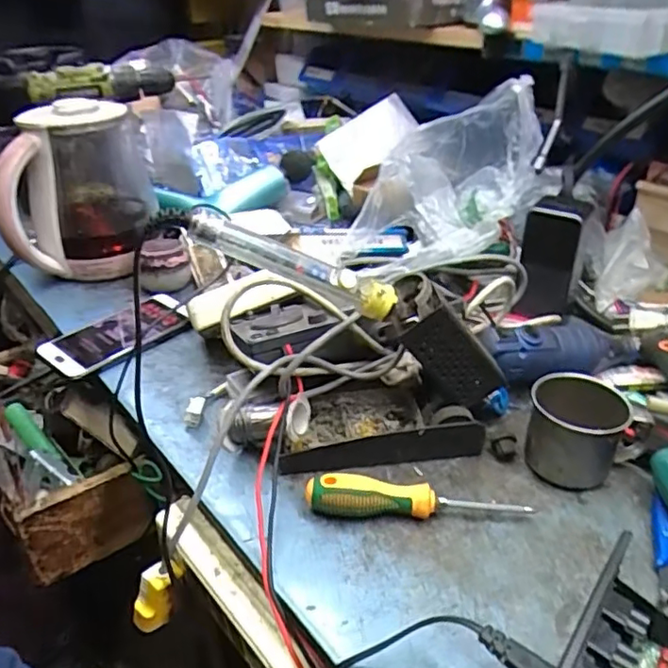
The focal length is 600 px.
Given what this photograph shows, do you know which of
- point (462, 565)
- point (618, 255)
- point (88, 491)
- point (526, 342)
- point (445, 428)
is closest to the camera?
point (462, 565)

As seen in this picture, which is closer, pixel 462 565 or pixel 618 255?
pixel 462 565

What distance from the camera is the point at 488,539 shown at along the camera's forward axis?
1.357 feet

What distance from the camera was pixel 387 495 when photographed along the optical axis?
42.0 centimetres

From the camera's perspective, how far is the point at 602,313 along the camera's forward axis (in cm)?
64.9

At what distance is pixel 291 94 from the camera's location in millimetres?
1125

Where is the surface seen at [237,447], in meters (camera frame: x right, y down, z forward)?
(-0.078, 0.091, 0.484)

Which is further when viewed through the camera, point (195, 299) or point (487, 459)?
point (195, 299)

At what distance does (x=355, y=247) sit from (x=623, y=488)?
1.115ft

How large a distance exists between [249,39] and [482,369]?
964 mm

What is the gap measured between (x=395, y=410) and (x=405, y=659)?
21.6 cm

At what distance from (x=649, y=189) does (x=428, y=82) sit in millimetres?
380

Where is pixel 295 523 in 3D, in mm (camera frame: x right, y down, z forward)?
(-27, 136, 432)

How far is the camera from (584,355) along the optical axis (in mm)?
533

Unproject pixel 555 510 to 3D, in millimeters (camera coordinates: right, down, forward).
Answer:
(160, 128, 435)

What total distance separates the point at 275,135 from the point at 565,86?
19.26 inches

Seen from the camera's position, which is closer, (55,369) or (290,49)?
(55,369)

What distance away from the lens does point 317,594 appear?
1.243 feet

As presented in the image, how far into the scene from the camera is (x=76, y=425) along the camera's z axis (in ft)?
2.068

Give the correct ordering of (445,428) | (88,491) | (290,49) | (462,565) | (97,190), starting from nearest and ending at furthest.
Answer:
(462,565), (445,428), (88,491), (97,190), (290,49)

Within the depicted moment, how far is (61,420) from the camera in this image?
631 millimetres

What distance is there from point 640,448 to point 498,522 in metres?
0.128

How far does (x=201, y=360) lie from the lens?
604 mm
